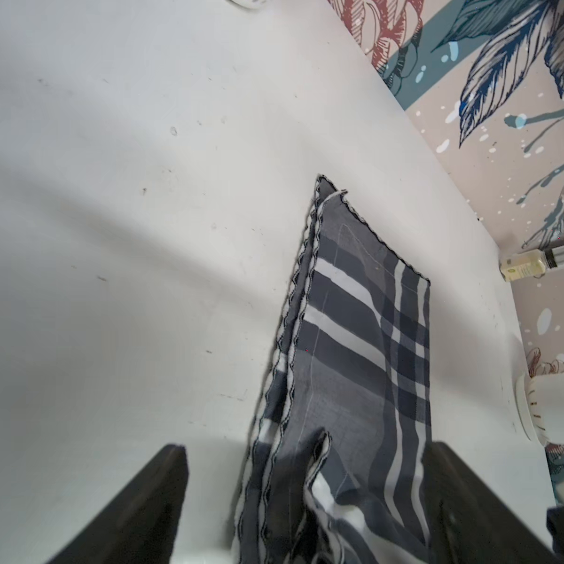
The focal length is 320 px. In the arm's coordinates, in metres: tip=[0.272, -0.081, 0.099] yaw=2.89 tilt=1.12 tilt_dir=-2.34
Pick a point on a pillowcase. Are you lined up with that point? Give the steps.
Pillowcase: pixel (358, 350)
Spot straight below the gripper: (175, 446)
Offset right in the picture ≈ 0.142 m
Offset up in the picture ≈ 0.063 m
Picture right, in the arm's axes = (cos(yaw), sin(yaw)) = (cos(2.89), sin(2.89)) = (-0.969, 0.249)
Picture up, in the arm's axes = (-sin(yaw), cos(yaw)) = (-0.249, -0.969)
Move = offset right × picture right + offset up × picture up = 0.142 × (-0.969, 0.249) + 0.063 × (-0.249, -0.969) = (-0.153, -0.026) m
Target = tip + move = (0.272, -0.081) + (-0.153, -0.026) = (0.119, -0.107) m
Length of the move = √((-0.153)² + (-0.026)²) = 0.155 m
Lined up (within 0.02 m)? 0.155 ≥ 0.02, so no
